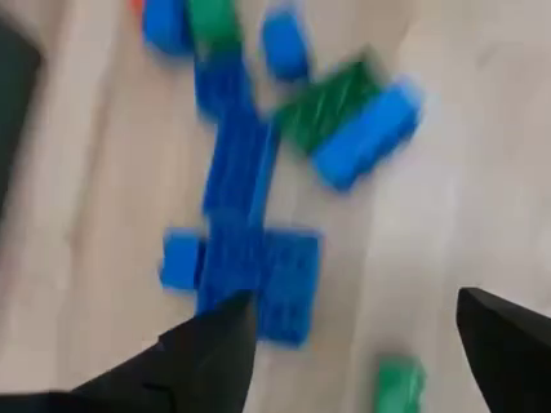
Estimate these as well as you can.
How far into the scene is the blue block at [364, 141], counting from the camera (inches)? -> 8.8 inches
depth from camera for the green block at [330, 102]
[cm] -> 24.0 centimetres
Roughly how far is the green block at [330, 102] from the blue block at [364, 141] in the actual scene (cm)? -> 3.5 centimetres
